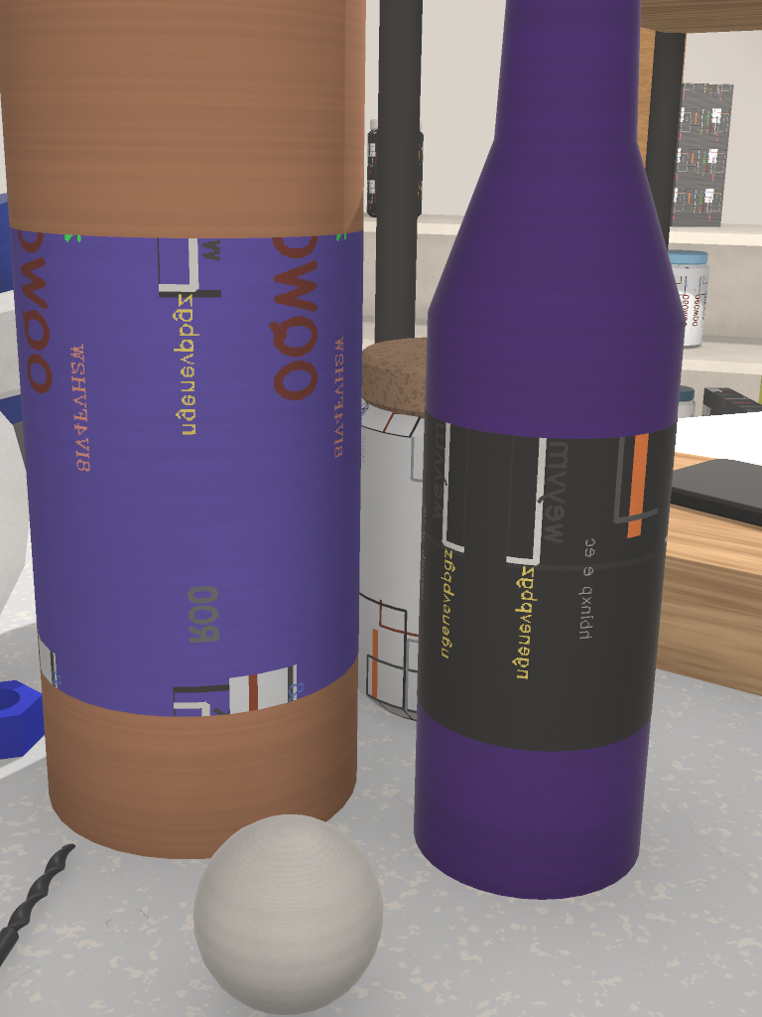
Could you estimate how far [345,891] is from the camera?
240 millimetres

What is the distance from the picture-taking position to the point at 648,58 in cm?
303.4

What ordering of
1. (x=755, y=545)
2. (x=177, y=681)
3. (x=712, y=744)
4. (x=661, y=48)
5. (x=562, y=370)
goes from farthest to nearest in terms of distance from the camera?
1. (x=661, y=48)
2. (x=755, y=545)
3. (x=712, y=744)
4. (x=177, y=681)
5. (x=562, y=370)

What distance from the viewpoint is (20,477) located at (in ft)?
1.259

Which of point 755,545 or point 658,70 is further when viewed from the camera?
point 658,70

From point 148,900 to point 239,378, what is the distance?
0.127 m

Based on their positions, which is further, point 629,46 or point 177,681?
point 177,681

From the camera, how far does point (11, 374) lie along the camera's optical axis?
0.501 metres

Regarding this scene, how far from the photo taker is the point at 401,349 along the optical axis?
0.382 m

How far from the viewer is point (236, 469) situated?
0.921 ft

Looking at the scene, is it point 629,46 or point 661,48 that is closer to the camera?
point 629,46

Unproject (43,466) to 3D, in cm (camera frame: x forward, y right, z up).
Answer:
(29.3, -8.2, 1.0)

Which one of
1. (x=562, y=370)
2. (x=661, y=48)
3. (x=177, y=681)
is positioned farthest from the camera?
(x=661, y=48)

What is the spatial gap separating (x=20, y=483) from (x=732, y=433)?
53.9 cm

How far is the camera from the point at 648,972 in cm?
26.7

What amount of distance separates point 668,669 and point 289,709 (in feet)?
0.565

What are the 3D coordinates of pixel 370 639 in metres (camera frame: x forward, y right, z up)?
(0.381, -0.003, -0.041)

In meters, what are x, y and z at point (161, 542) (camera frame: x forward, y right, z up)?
(0.283, -0.052, -0.008)

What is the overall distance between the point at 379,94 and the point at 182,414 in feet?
0.681

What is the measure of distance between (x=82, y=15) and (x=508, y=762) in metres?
0.191

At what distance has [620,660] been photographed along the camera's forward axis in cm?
28.0

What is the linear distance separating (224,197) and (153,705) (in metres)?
0.123

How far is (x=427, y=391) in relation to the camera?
0.284 m
